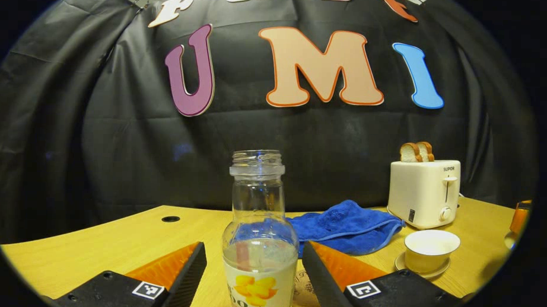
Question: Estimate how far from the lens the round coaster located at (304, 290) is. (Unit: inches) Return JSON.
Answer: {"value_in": 7.0}

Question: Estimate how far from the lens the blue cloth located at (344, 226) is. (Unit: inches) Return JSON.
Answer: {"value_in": 13.1}

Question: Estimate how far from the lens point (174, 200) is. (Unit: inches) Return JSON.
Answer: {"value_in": 22.7}

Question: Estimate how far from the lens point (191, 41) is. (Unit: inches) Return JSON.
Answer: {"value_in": 17.1}

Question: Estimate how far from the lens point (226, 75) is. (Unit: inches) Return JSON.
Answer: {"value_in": 20.0}

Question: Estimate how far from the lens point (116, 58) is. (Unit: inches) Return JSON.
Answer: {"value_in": 20.0}

